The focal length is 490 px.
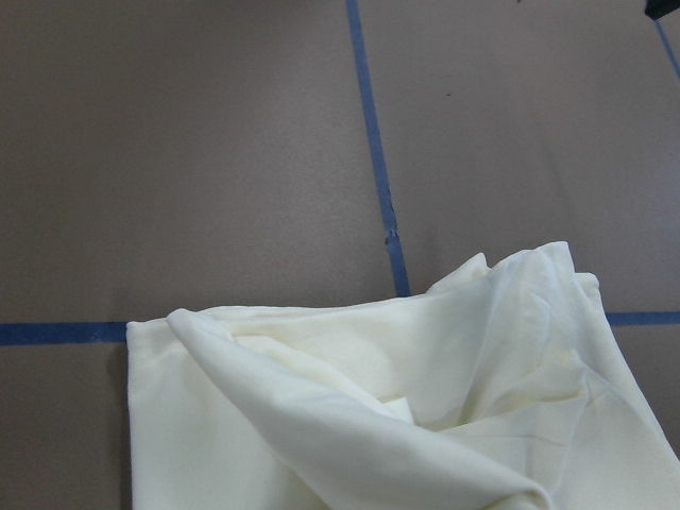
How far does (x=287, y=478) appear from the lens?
227mm

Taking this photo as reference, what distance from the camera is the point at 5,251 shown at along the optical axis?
230 mm

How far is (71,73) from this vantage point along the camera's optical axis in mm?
279

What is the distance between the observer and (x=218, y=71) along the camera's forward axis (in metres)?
0.32

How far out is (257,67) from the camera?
0.33 meters

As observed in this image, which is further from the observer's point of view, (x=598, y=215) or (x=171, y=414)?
(x=598, y=215)

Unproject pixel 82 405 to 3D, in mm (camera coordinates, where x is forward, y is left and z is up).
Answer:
(217, 114, -65)

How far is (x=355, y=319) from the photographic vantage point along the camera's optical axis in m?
0.27

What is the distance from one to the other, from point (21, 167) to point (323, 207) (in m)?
0.16

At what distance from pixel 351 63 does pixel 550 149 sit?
0.18 metres

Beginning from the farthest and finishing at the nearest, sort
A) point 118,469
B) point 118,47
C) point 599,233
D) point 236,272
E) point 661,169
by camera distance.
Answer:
point 661,169, point 599,233, point 118,47, point 236,272, point 118,469

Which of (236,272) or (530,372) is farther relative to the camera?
(530,372)

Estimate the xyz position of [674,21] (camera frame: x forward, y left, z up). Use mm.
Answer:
(597, -407, 288)

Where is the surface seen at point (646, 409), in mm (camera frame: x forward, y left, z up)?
(329, -204, -101)

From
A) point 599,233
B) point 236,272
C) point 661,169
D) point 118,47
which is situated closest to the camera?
point 236,272

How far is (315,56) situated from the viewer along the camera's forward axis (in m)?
0.35

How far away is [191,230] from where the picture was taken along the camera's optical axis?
266mm

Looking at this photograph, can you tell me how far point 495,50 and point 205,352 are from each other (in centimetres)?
36.9

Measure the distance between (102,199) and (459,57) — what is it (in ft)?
1.00

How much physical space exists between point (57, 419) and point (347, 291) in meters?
0.15

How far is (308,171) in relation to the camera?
1.016 feet

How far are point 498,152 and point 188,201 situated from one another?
23.9 cm

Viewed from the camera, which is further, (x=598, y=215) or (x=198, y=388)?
(x=598, y=215)
